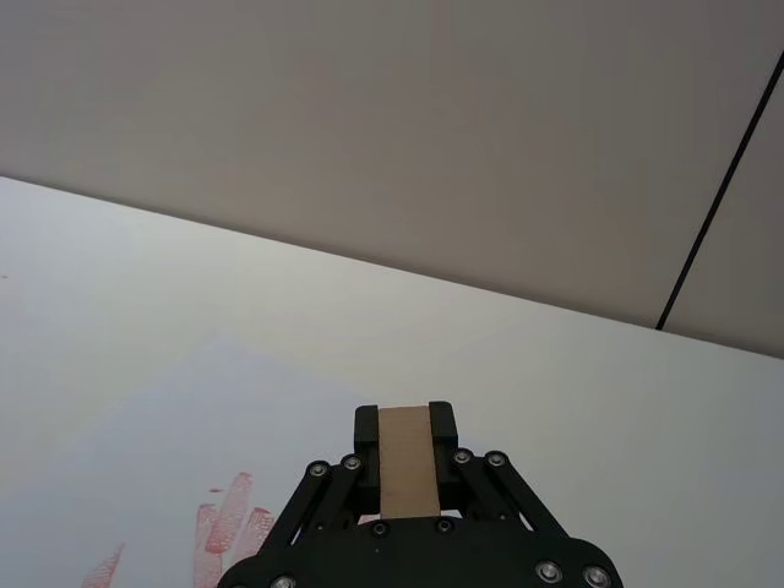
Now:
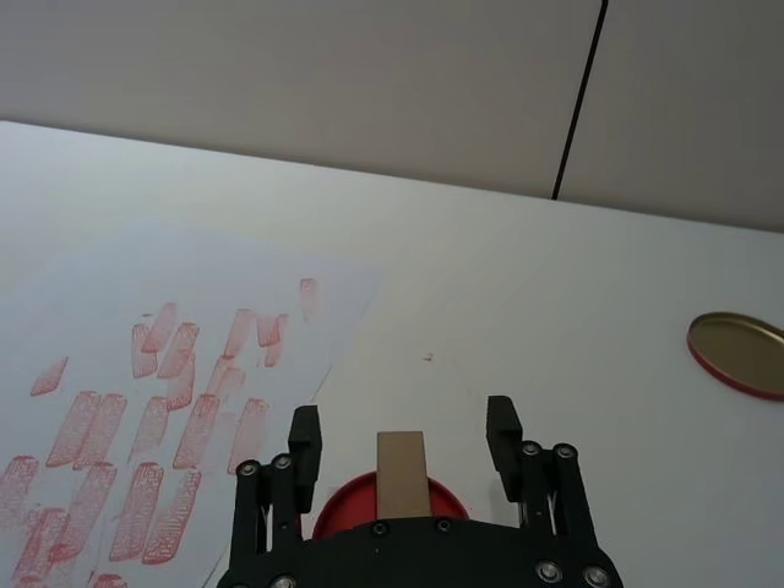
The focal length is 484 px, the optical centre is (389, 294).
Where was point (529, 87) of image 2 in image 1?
[644, 214]
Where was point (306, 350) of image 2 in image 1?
hidden
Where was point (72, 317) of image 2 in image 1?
[130, 489]
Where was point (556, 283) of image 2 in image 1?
[690, 466]
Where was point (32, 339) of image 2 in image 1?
[83, 522]
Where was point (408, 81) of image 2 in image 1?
[502, 198]
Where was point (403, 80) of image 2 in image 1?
[497, 197]
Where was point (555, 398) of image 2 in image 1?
out of view
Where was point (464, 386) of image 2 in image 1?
out of view
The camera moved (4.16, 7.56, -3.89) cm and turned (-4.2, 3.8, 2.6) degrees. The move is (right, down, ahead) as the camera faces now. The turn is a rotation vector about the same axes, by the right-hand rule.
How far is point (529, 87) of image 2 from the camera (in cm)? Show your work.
Same point in image 1: (644, 214)
Lens distortion: small
Corrected for the turn = (644, 214) rotated by (4.2, -3.8, -2.6) degrees = (603, 170)
Shift in y = 170 - 87 = 83 px
Pixels from centre = 170 - 294 = -124 px
Depth = (focal length * move down - pixels from centre * move ahead) / shift = (484 * 7.56 - (-124) * (-3.89)) / 83 = (3659.04 - 482.36) / 83 = 3176.68 / 83 = 38.3 cm
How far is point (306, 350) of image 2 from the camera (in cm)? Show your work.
Same point in image 1: hidden, so can't triangulate
Depth by eye ~ 27.4 cm
